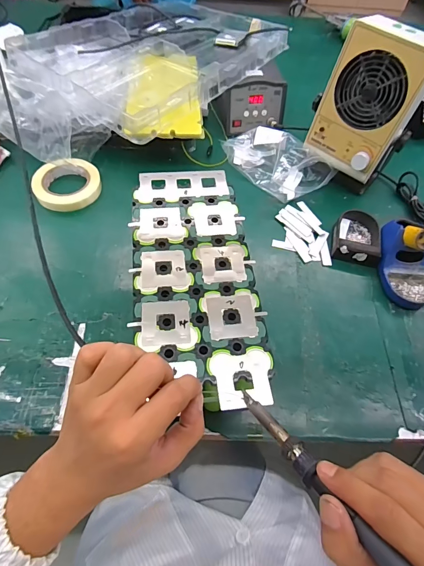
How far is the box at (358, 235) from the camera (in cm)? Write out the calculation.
Endpoints: (356, 210), (356, 263)
True span: about 9.4 cm
Span in the image = 263 - 210 = 53 px
Focal length: about 340 px
Distance from the camera = focal length * true span / span in the image = 340 * 9.4 / 53 = 60.3 cm
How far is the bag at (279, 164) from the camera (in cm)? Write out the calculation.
Endpoints: (222, 142), (335, 173)
True span: about 23.4 cm
Span in the image = sqrt((335 - 222)^2 + (173 - 142)^2) = 117 px
Distance from the camera = focal length * true span / span in the image = 340 * 23.4 / 117 = 68.0 cm
